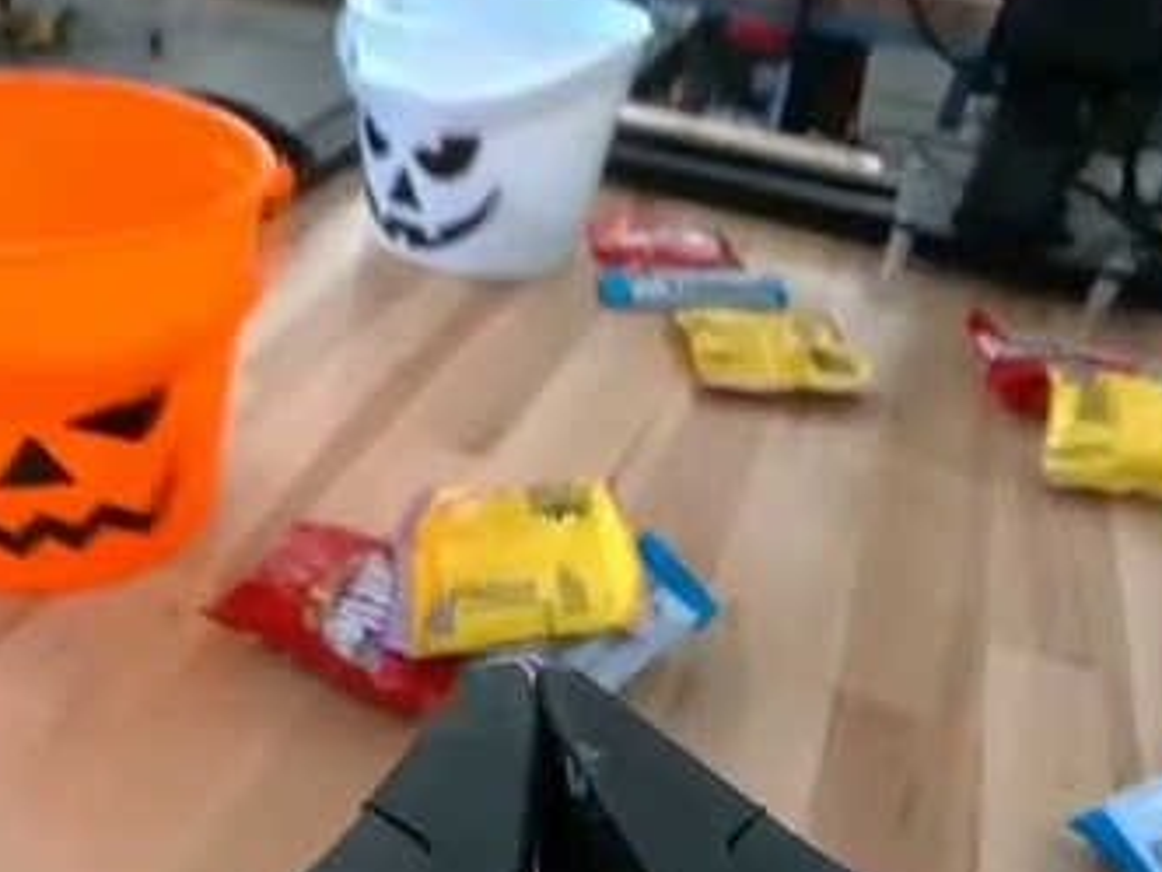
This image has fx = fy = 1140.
In reality, the yellow candy packet at (519, 555) is 7.0 centimetres wide.
